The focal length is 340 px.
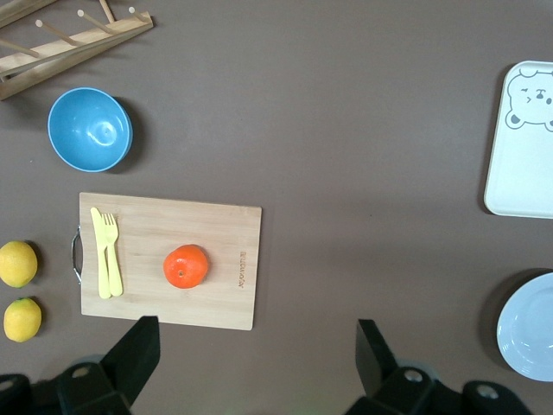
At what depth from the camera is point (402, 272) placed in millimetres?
634

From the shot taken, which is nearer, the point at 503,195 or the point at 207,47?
the point at 207,47

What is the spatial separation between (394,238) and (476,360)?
31.2 centimetres

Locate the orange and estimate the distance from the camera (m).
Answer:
[186,267], 0.560 m

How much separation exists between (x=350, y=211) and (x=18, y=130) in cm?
61.2

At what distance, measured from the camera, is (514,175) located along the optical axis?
59.9 cm

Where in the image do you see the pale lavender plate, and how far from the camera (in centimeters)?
[531, 328], 64.2 centimeters

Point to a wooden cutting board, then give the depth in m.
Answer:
(173, 220), 0.604 m

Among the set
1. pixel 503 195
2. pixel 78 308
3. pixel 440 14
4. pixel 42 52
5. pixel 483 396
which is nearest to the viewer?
pixel 483 396

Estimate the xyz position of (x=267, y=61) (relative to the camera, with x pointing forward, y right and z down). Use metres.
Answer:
(0.572, -0.020, -0.256)

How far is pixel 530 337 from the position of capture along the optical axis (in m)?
0.642

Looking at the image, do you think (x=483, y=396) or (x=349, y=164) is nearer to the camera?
(x=483, y=396)

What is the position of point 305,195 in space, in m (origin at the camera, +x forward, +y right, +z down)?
(0.609, 0.048, -0.028)

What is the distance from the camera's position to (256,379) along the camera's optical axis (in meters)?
0.669

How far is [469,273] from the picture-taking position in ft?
2.084

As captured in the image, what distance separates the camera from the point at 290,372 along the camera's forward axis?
0.666 metres

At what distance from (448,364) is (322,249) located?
35.1 cm

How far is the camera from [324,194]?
0.609 metres

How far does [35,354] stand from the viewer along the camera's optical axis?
0.662m

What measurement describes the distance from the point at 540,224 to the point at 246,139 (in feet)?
1.859
